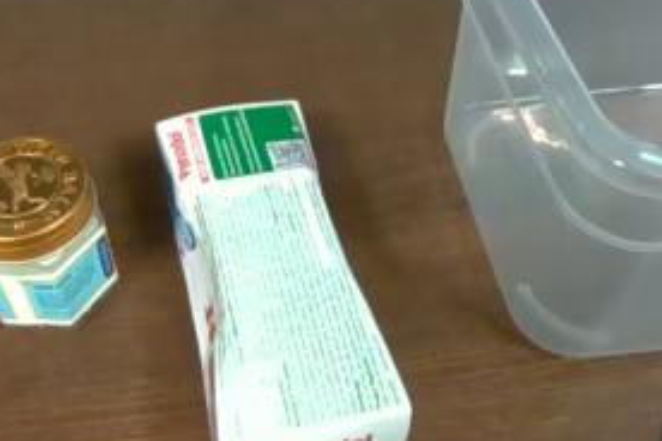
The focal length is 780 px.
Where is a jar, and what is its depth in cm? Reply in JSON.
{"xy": [29, 226], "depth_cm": 21.6}
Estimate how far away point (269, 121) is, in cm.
26.8
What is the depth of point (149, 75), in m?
0.331
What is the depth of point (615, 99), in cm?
31.9
